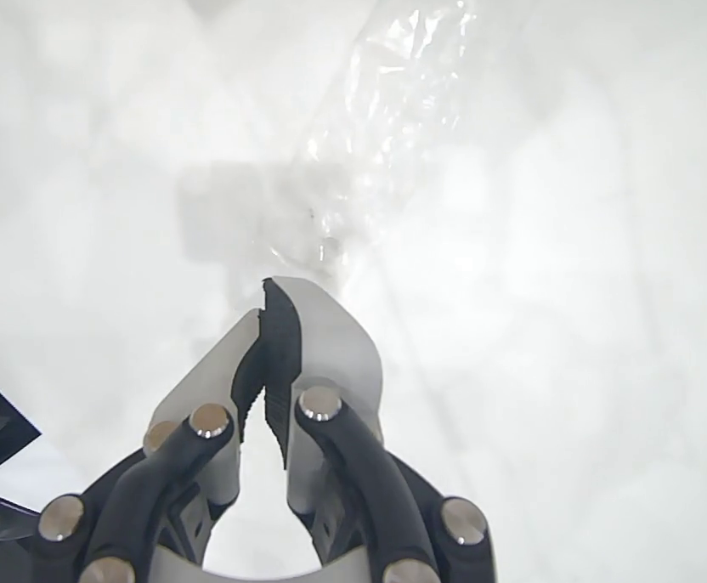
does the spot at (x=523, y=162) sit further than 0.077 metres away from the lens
Yes
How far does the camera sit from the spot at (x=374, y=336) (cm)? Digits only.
18.1
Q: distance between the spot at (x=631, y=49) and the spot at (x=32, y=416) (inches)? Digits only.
12.1
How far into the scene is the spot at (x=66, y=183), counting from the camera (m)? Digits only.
0.151
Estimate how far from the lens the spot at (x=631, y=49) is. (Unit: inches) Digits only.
6.0
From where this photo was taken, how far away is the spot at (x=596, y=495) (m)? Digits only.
0.214
